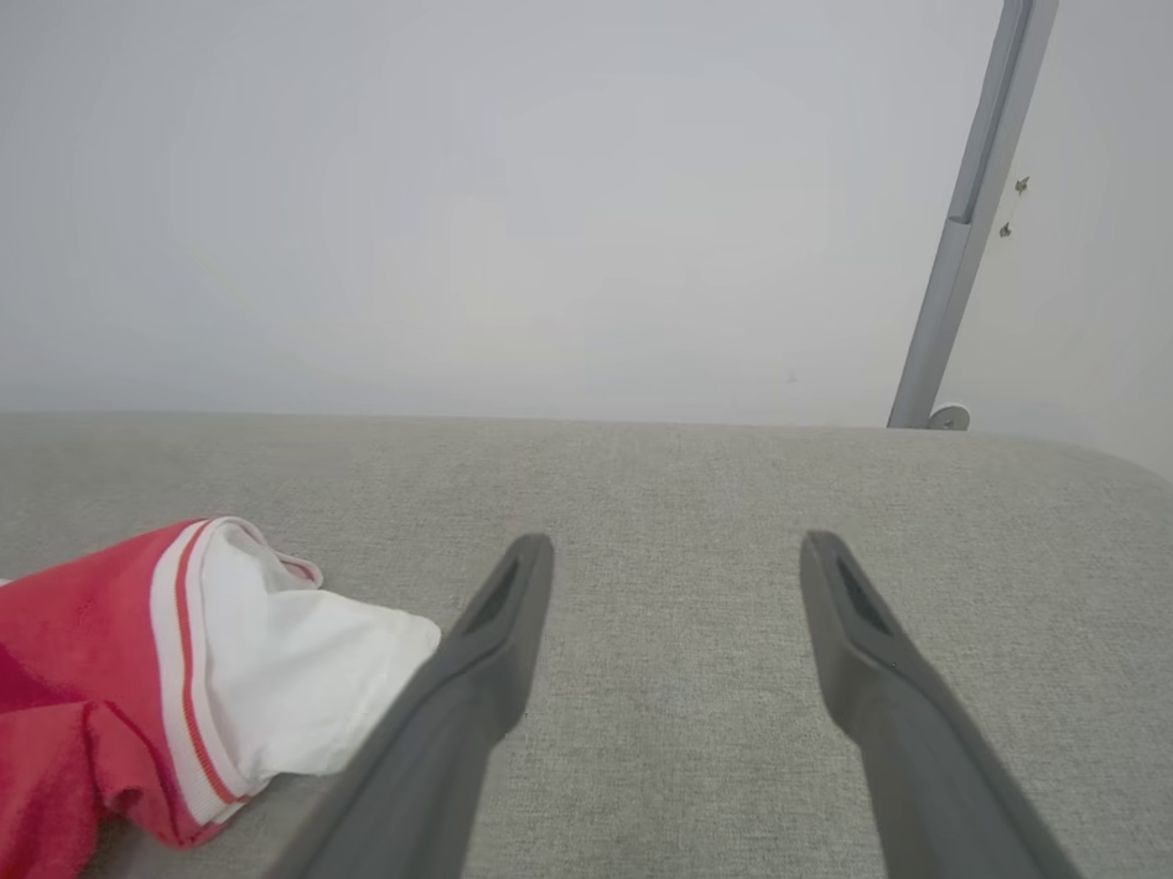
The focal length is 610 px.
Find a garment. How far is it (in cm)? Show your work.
Pixel: (115, 685)
Endpoints: (145, 535), (159, 838)
Size in the image = √((159 - 145)² + (838 - 535)²) = 303 px
Actual size ≈ 10.0 cm
Depth = focal length · actual size / size in the image = 610 · 10.0 / 303 = 20.1 cm
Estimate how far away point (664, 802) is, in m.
0.208
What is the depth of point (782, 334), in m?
0.558
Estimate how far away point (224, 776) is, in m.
0.181
